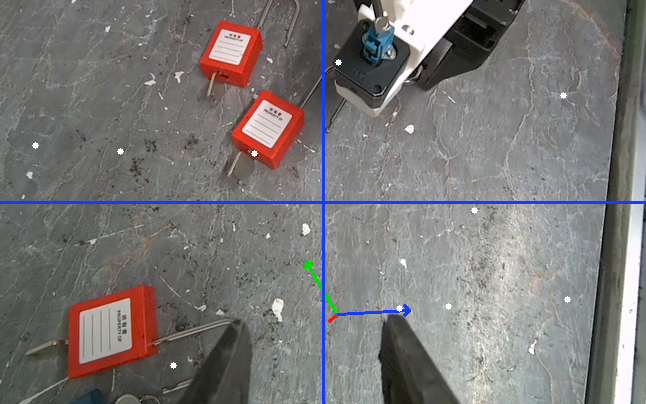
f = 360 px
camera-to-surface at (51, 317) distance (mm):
251
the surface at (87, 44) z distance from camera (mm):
308
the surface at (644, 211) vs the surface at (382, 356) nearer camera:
surface at (382, 356)
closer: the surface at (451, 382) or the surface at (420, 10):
surface at (420, 10)
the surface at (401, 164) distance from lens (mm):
280
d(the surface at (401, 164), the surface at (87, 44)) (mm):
298
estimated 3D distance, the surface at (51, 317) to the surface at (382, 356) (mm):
249
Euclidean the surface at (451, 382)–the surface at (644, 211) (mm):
191
